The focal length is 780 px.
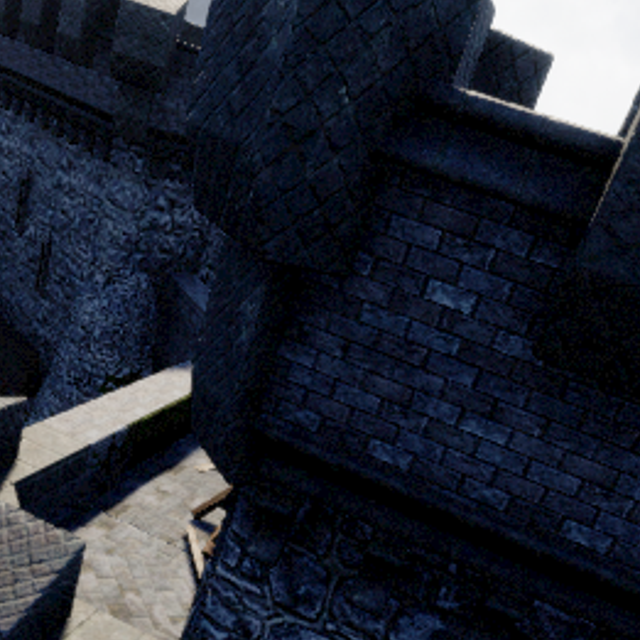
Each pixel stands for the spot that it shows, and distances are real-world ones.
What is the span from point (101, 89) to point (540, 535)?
2047 cm

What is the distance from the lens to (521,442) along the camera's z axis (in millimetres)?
5465

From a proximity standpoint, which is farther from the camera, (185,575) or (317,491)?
(185,575)

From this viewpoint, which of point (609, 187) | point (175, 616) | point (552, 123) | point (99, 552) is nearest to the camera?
point (609, 187)

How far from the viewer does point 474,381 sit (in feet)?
18.1

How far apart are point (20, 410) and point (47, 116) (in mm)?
17681

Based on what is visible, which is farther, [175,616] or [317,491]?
[175,616]

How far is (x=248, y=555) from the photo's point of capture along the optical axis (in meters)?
6.53

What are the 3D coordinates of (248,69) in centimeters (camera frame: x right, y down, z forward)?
(-46, -146, 529)

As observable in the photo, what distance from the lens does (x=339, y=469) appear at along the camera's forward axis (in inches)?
230

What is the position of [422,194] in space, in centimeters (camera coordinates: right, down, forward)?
(65, -75, 547)

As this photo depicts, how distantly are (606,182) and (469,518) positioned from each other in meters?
2.33

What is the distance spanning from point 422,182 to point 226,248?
5.39 ft

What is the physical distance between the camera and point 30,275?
27.0 metres

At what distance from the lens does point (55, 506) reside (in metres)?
11.7

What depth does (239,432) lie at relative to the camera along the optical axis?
5985 millimetres

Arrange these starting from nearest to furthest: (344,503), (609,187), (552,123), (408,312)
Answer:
(609,187)
(552,123)
(408,312)
(344,503)

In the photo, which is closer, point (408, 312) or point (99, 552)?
point (408, 312)

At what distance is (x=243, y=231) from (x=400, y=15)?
1559 mm

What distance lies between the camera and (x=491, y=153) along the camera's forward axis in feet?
17.5

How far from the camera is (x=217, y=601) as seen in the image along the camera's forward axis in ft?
22.8

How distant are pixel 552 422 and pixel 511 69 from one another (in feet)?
19.8

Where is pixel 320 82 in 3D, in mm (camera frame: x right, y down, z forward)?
(-19, -1340, 5124)
